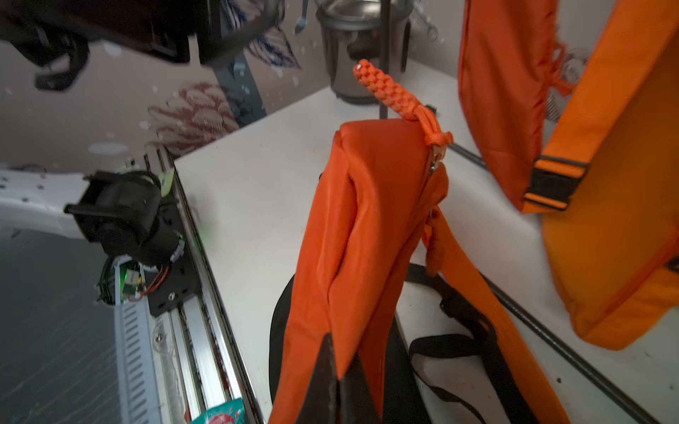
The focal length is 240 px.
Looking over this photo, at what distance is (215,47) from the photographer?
183mm

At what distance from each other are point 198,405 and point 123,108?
0.56 meters

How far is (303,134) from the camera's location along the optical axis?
1.865 ft

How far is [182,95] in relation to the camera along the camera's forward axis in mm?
557

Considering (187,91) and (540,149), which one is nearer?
(540,149)

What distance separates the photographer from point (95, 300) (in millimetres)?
372

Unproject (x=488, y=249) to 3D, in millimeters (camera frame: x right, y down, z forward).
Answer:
(227, 57, 358)

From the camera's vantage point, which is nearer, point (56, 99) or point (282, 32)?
point (56, 99)

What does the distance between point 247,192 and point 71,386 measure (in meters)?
0.34

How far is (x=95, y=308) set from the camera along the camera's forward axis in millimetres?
364

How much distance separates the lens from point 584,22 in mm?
428

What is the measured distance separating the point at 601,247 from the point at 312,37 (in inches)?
28.02

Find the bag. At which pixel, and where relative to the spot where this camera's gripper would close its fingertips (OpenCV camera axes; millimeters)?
(367, 239), offset (10, -41, -15)

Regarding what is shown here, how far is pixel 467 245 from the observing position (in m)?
0.37

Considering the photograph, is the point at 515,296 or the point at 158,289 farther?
the point at 158,289

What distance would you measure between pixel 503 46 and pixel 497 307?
0.917ft

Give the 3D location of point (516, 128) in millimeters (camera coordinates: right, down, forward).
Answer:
(214, -90, 283)

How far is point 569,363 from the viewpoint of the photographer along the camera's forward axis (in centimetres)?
27.1
